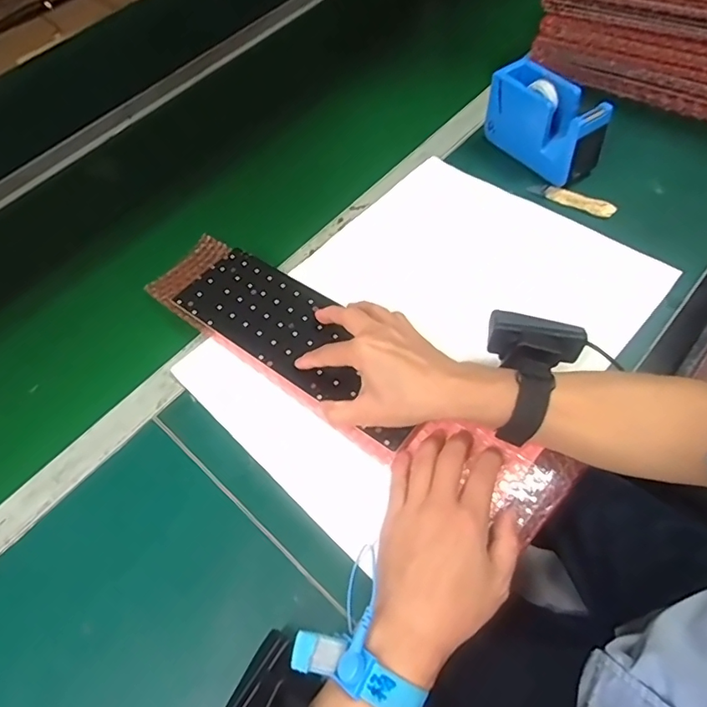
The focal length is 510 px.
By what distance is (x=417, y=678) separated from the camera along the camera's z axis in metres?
0.29

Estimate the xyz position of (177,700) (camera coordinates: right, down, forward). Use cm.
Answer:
(-11.7, 23.2, 33.9)

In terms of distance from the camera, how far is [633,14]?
0.57m

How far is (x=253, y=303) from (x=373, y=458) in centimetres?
19.8

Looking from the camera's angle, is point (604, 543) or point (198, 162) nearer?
point (604, 543)

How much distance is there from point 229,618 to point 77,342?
28.02 inches

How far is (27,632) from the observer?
36.8 centimetres

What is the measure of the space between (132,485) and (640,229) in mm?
533

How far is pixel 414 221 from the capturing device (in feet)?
2.17

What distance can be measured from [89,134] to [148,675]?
2.316ft

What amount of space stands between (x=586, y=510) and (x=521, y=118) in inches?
18.29

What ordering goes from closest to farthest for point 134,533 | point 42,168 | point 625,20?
point 134,533 < point 625,20 < point 42,168

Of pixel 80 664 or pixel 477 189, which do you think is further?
pixel 477 189

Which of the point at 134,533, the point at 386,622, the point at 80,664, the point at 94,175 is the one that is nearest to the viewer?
the point at 386,622

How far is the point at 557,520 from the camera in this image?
64.1 centimetres

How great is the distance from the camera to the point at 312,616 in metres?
0.36

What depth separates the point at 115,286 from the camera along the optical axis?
963 millimetres

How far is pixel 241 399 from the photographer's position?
453 mm

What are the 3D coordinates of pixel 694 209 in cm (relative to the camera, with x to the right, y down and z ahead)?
(34.4, -14.6, 51.3)

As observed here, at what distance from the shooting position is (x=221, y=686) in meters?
0.34

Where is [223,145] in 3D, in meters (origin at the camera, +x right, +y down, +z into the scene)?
(-0.259, -0.414, 1.013)

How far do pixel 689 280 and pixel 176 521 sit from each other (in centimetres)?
50.7

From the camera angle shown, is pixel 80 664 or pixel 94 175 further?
pixel 94 175
